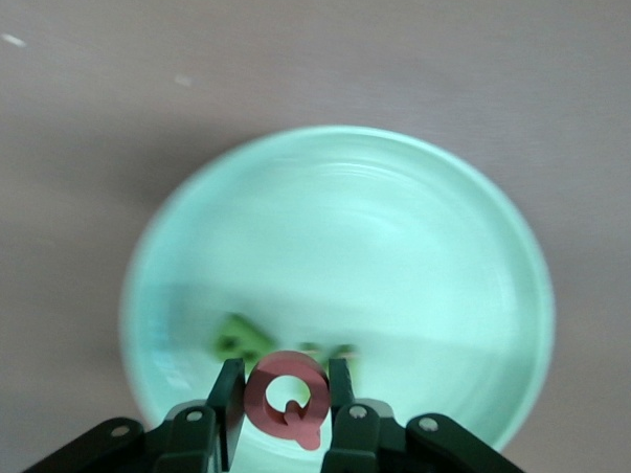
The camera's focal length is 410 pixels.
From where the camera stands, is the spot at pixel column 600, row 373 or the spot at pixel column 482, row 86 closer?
spot at pixel column 482, row 86
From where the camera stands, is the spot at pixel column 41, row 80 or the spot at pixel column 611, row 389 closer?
spot at pixel column 41, row 80
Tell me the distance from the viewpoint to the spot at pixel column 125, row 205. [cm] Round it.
20
